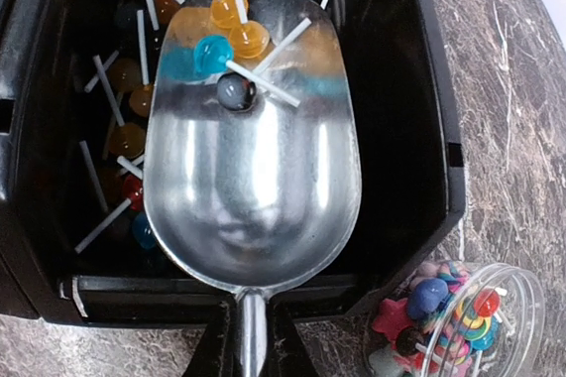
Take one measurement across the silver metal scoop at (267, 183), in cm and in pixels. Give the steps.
Physical size ≈ 6.4 cm
Edges: (145, 195), (360, 175)
Size in the image = √((360 - 145)² + (195 - 175)²) = 216 px
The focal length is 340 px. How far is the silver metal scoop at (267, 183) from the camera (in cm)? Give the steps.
Depth = focal length · physical size / size in the image = 340 · 6.4 / 216 = 10.1 cm
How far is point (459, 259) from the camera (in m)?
0.180
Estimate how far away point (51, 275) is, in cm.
7.1
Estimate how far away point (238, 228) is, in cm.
9.7
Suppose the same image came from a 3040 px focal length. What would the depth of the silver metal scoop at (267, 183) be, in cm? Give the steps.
Depth = focal length · physical size / size in the image = 3040 · 6.4 / 216 = 90.1 cm
